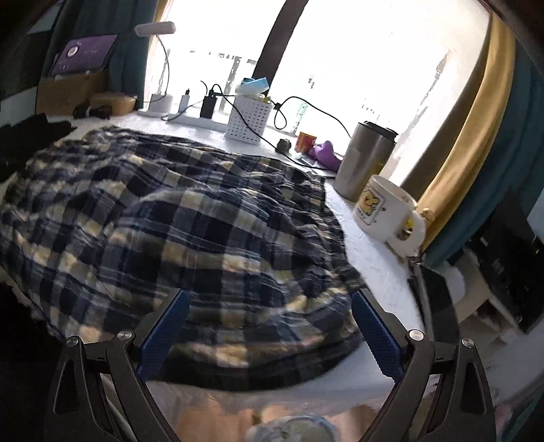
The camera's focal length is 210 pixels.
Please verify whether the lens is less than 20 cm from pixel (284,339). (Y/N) Y
